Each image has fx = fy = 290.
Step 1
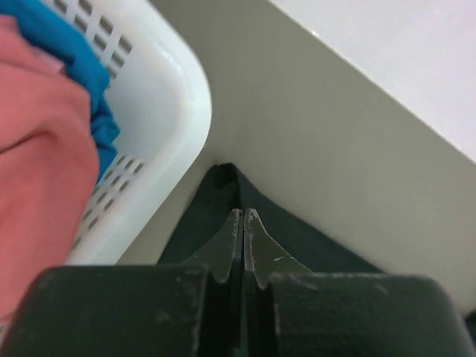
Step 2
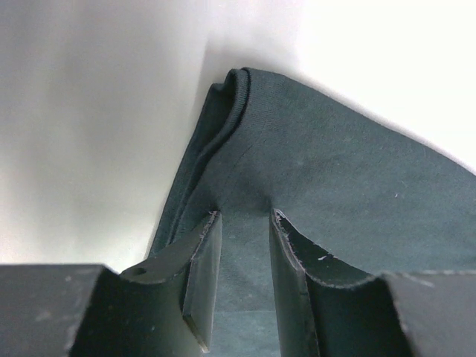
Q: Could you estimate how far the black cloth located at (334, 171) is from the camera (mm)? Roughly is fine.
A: 150 millimetres.
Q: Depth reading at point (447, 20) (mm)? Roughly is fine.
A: 133 millimetres.
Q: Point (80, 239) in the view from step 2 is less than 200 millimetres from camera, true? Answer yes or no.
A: Yes.
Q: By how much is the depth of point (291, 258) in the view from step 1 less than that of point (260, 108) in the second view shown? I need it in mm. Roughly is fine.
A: 34 millimetres.
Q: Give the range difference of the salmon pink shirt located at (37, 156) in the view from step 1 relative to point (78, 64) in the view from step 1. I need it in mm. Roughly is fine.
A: -22 millimetres.
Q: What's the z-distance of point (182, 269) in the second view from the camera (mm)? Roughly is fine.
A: 75 millimetres.
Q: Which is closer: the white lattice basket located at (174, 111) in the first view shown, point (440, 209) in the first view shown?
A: The white lattice basket located at (174, 111) in the first view shown.
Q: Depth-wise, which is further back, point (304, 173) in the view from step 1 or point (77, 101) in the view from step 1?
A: Point (304, 173) in the view from step 1.
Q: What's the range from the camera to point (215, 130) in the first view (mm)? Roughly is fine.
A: 248 millimetres.
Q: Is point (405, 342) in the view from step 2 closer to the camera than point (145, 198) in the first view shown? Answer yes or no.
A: Yes.
